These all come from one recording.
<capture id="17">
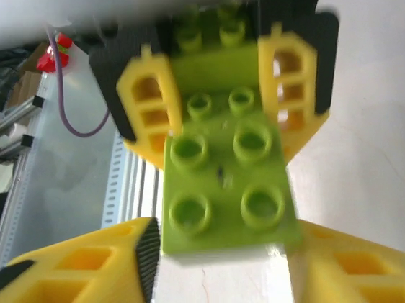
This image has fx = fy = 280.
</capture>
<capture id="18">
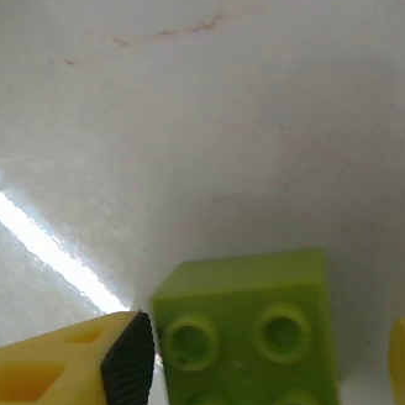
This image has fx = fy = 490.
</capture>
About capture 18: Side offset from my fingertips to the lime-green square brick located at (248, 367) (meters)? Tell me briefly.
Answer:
Looks like 0.005 meters to the left.
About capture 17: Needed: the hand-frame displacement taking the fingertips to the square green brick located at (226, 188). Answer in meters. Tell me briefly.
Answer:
The move is 0.001 meters to the right, 0.022 meters up and 0.005 meters back.
